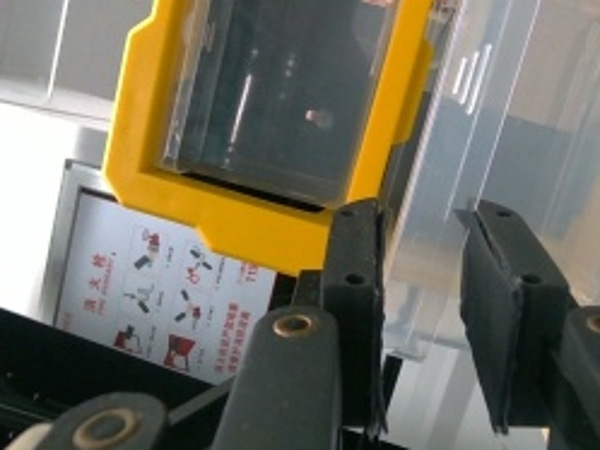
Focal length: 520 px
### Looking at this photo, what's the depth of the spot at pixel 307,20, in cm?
about 21.2 centimetres

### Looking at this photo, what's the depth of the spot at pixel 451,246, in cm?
about 10.5 centimetres

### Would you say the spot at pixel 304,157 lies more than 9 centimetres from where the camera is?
yes

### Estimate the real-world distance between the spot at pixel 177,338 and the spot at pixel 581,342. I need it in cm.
about 153.2 centimetres

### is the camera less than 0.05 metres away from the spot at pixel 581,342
no

